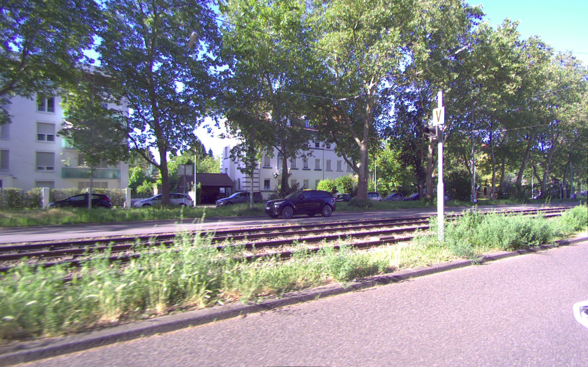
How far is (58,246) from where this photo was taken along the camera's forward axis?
8365mm

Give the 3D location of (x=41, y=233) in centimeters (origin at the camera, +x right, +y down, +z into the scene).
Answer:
(-881, 158, 1044)

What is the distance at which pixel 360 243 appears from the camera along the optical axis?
828 cm

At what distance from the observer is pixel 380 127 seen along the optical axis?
129 ft

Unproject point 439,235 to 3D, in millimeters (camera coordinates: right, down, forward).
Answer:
(3139, 1057, 6601)

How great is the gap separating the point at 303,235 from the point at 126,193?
1087 inches

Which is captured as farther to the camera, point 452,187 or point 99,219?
point 452,187

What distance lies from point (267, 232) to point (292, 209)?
7.68 metres

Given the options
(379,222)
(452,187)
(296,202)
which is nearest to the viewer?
(379,222)

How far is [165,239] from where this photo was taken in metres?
8.48

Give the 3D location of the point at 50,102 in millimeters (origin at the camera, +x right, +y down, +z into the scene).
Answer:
(-28385, -9236, 34877)

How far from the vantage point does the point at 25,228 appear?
1222 cm

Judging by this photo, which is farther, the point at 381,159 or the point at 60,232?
the point at 381,159

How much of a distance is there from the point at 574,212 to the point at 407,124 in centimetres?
3151

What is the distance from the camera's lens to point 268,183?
44648 millimetres

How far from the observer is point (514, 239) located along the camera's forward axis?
7.19 meters

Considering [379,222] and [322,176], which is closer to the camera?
[379,222]

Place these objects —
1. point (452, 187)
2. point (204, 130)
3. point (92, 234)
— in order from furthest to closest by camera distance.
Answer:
point (452, 187)
point (204, 130)
point (92, 234)

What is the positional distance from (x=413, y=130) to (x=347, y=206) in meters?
23.9

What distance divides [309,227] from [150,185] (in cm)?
5916

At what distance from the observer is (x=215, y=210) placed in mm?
19527

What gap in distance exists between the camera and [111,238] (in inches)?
358

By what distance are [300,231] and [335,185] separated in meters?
36.2
